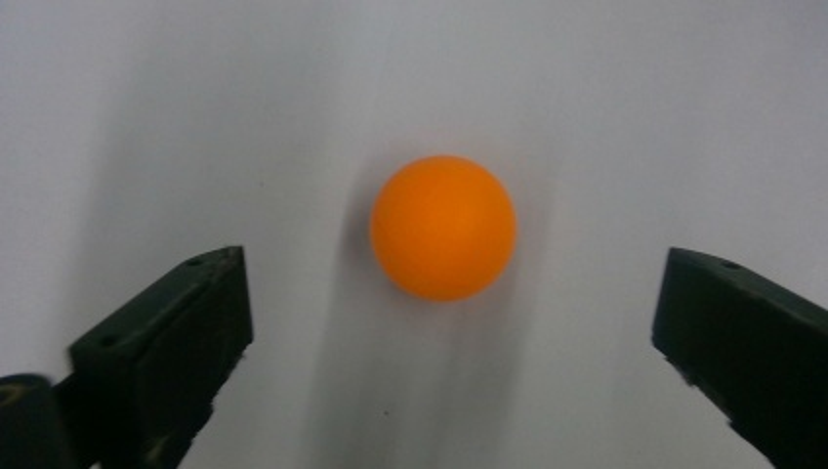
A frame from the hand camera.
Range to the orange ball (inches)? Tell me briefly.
Measured from the camera, the orange ball is 4.2 inches away.

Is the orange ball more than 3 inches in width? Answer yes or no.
No

